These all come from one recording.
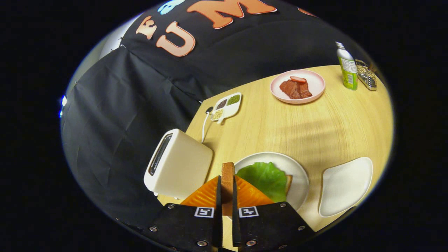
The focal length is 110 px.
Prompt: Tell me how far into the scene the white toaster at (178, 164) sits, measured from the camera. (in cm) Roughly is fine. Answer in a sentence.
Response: Measured from the camera, the white toaster at (178, 164) is 27 centimetres away.

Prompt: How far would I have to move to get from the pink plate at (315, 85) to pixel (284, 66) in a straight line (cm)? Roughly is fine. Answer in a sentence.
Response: Measured in 3D, the distance from the pink plate at (315, 85) to pixel (284, 66) is 28 centimetres.

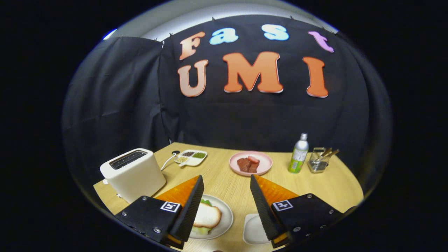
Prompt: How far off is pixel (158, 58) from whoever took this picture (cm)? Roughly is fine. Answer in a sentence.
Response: The depth of pixel (158, 58) is 82 centimetres.

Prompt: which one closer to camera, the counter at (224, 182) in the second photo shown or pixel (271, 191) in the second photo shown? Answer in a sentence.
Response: In the comparison between the counter at (224, 182) in the second photo shown and pixel (271, 191) in the second photo shown, the closer to the camera is pixel (271, 191) in the second photo shown.

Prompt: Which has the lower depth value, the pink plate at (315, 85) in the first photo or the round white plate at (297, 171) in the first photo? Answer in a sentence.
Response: Comparing how far the pink plate at (315, 85) in the first photo and the round white plate at (297, 171) in the first photo are from the camera, the nearer is the round white plate.

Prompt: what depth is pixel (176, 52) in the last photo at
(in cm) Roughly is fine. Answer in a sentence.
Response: The distance from the camera to pixel (176, 52) in the last photo is 76 centimetres.

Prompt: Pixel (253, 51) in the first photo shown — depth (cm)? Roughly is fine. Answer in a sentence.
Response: The depth of pixel (253, 51) in the first photo shown is 44 centimetres.

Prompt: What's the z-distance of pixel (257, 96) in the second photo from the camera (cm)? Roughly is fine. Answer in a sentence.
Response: Pixel (257, 96) in the second photo appears at a camera distance of 65 centimetres.

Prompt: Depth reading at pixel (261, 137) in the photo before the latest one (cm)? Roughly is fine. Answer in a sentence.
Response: The distance between the lens and pixel (261, 137) in the photo before the latest one is 32 centimetres.

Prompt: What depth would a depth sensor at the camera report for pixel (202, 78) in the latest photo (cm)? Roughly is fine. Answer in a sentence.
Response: Pixel (202, 78) in the latest photo has a depth from the camera of 76 centimetres.

